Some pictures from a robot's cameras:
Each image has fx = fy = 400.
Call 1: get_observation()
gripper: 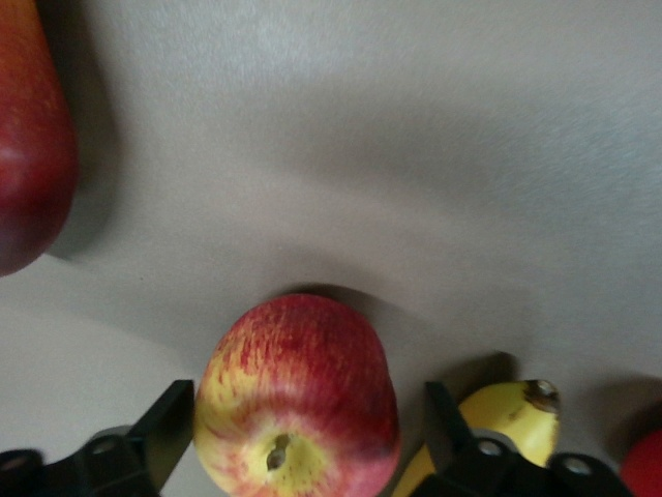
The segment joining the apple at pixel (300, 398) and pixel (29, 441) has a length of 0.204 metres.
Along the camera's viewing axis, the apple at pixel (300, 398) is 0.119 metres out.
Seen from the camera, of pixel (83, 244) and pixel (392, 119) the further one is pixel (83, 244).
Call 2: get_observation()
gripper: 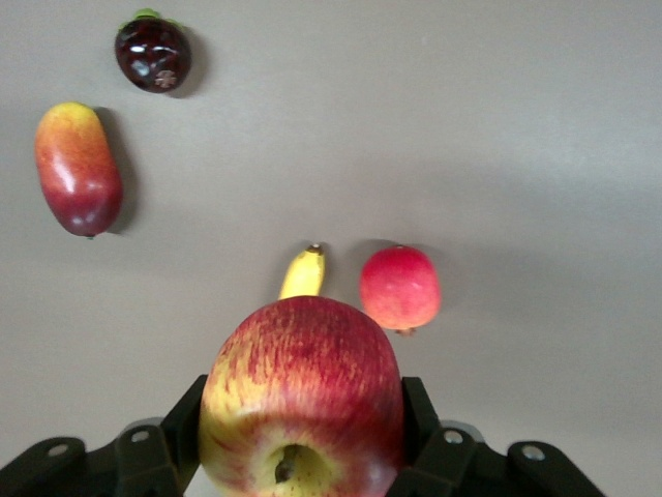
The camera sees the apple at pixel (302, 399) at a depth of 0.113 metres.
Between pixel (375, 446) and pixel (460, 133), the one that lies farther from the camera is pixel (460, 133).
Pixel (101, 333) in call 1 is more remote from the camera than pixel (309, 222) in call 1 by 0.030 metres.
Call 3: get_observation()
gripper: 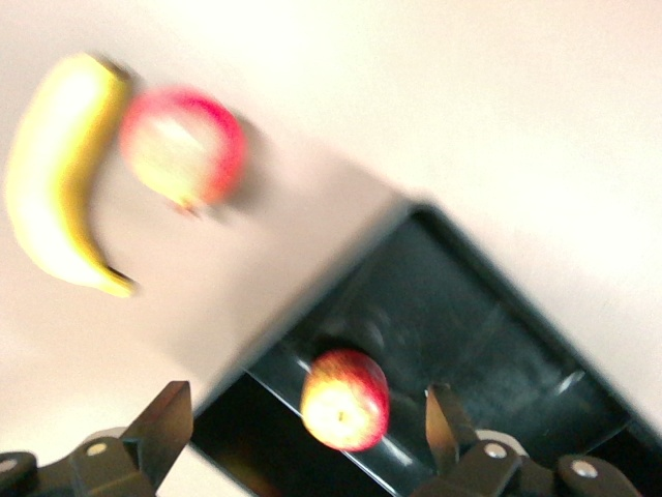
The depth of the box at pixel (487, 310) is 0.329 metres.
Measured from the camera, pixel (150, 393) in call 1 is 0.204 metres away.
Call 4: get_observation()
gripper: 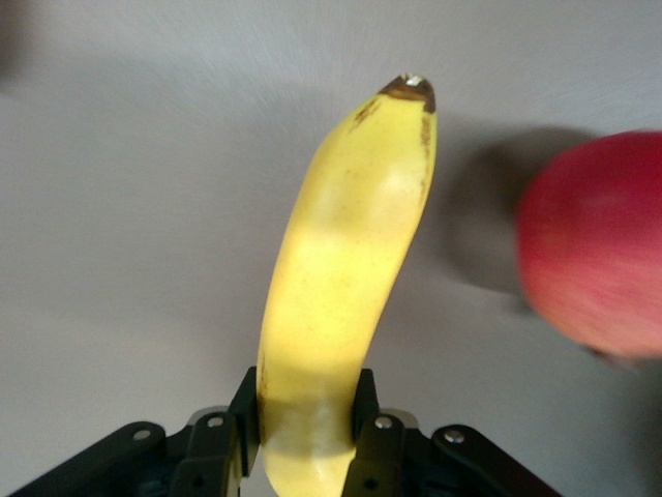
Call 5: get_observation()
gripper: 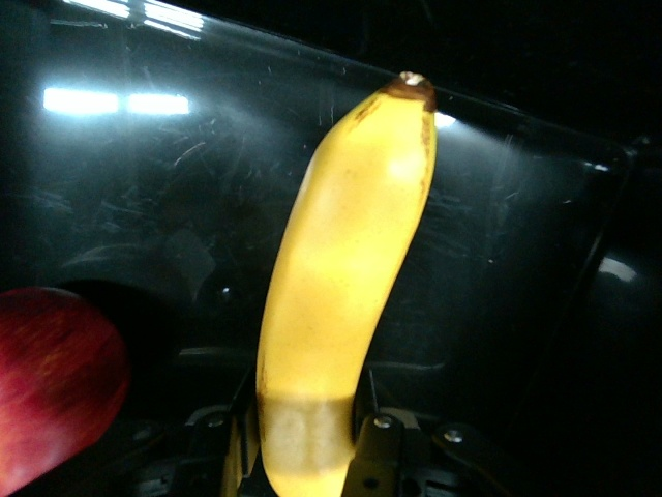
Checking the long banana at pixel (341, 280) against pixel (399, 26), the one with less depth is the long banana at pixel (341, 280).
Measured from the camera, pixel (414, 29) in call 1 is 0.133 metres away.
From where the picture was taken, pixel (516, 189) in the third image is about 0.303 metres away.
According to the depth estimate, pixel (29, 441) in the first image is 0.225 metres from the camera.
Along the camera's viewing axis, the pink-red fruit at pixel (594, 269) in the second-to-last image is 0.123 metres out.
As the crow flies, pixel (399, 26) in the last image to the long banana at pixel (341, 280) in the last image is 0.094 metres.
